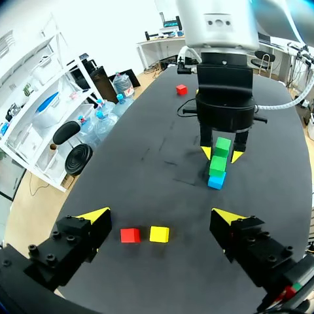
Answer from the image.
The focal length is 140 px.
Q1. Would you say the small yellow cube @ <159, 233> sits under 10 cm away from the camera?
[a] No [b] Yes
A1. [a] No

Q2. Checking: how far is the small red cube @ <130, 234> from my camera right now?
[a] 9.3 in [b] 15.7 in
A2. [a] 9.3 in

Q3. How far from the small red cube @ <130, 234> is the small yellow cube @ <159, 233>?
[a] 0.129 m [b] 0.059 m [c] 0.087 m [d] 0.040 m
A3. [b] 0.059 m

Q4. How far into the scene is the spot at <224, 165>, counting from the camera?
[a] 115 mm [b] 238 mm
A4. [b] 238 mm

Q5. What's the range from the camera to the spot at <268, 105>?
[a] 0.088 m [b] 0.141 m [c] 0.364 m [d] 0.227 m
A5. [c] 0.364 m

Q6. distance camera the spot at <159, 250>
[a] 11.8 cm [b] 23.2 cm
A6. [b] 23.2 cm

